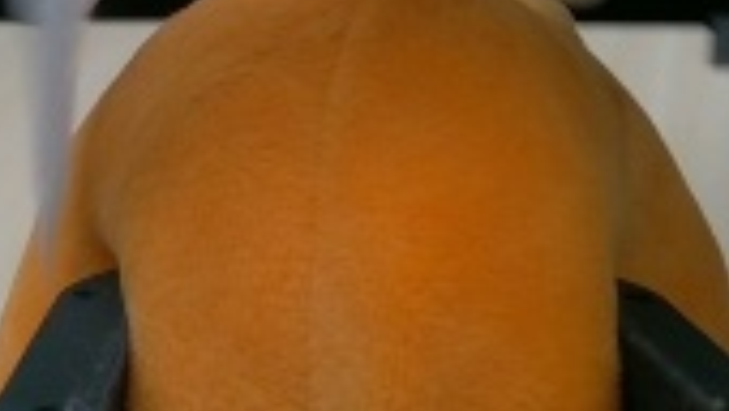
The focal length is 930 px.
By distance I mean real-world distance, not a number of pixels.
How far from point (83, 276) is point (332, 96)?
0.119ft

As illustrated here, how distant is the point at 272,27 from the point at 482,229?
0.095 feet

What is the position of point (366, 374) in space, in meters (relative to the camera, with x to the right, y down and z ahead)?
(0.000, 0.014, 0.078)

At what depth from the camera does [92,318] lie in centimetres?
8.6

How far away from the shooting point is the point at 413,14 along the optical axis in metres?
0.09

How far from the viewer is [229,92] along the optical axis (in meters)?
0.09

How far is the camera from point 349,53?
8.9 cm

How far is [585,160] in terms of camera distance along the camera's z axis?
0.09 metres

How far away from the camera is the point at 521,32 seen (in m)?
0.10

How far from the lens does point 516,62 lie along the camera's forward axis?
0.09 meters

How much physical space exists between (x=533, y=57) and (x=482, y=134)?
0.55 inches

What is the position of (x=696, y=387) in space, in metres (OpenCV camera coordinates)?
(0.027, 0.015, 0.078)

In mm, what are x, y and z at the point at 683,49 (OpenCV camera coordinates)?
(134, -66, 416)

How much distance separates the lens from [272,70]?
0.09 m

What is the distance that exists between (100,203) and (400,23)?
0.04 meters

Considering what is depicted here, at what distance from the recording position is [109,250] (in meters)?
0.10

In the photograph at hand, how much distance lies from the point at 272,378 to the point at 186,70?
3.4cm

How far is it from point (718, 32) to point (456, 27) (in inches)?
14.34
